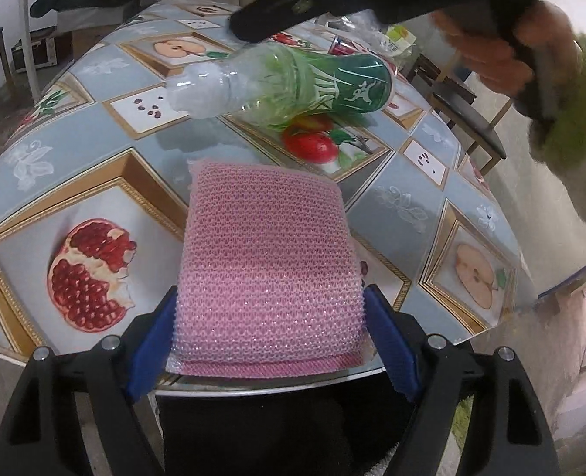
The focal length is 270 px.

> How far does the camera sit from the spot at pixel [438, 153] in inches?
About 12.2 inches
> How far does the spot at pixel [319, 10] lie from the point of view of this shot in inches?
About 3.0 inches
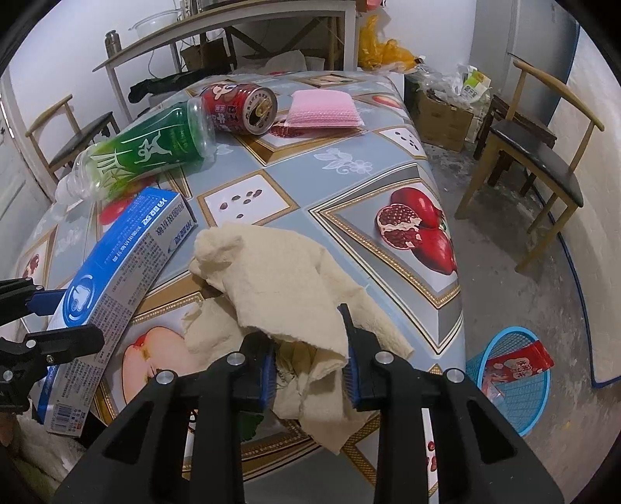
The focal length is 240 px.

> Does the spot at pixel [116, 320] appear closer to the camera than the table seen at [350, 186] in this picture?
Yes
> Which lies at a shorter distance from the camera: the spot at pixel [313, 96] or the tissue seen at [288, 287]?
The tissue seen at [288, 287]
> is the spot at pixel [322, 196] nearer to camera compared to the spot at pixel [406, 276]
No
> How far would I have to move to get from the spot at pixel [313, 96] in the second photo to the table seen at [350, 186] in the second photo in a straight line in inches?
About 6.7 inches
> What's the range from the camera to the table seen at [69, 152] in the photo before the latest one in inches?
About 5.1 inches
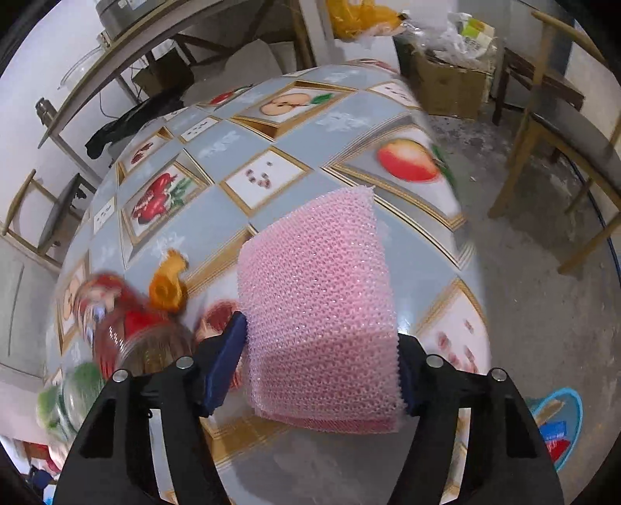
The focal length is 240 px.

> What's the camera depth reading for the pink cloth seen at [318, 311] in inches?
About 3.7 inches
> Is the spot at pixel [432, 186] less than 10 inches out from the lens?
Yes
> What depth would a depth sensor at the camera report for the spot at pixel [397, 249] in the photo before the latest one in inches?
About 5.9 inches
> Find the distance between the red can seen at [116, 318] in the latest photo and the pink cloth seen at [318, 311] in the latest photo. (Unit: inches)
About 4.4 inches
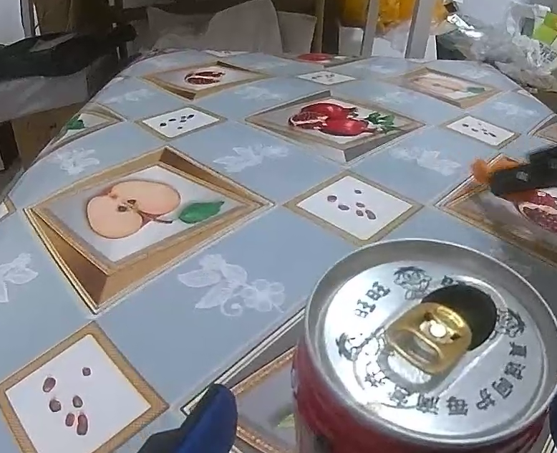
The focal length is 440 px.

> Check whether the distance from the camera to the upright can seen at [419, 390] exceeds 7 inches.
No
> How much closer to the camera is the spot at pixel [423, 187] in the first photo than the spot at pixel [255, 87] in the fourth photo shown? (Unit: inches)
9.4 inches
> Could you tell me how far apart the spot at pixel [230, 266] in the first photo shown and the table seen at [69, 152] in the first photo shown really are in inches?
About 5.9 inches
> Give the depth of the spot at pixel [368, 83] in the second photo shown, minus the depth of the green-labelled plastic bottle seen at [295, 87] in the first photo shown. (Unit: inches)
9.4 inches
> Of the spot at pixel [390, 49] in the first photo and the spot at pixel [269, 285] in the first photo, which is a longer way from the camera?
The spot at pixel [390, 49] in the first photo
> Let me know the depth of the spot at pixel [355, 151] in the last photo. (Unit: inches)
About 13.9 inches
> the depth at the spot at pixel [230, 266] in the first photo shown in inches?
About 4.0 inches
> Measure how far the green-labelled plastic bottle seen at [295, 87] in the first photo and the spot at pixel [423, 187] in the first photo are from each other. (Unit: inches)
About 6.4 inches
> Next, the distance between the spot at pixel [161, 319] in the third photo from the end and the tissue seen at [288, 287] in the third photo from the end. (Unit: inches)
About 4.0 inches
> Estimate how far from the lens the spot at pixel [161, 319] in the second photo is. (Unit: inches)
About 5.1 inches
